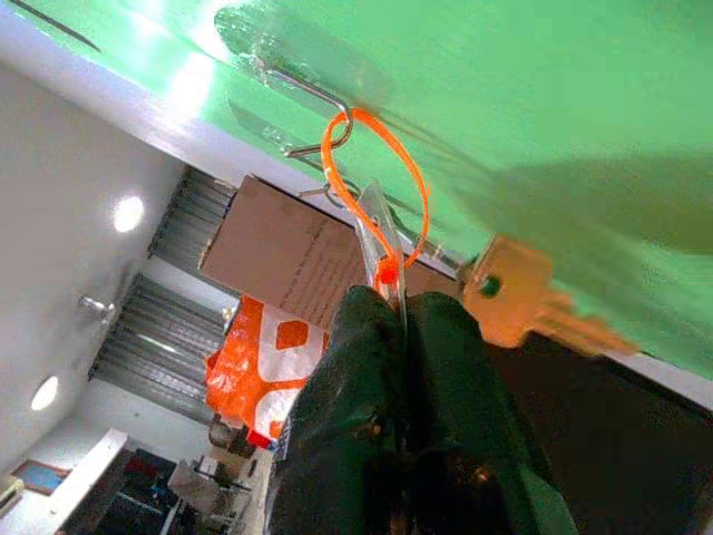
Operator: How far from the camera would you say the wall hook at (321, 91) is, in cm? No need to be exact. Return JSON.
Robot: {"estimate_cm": 10}
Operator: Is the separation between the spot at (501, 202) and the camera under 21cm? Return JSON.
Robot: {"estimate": true}
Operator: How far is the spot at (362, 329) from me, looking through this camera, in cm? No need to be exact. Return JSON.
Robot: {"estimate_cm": 8}
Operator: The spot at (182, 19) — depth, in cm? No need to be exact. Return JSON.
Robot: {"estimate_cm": 11}
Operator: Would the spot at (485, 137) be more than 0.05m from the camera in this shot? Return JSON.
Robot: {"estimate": true}
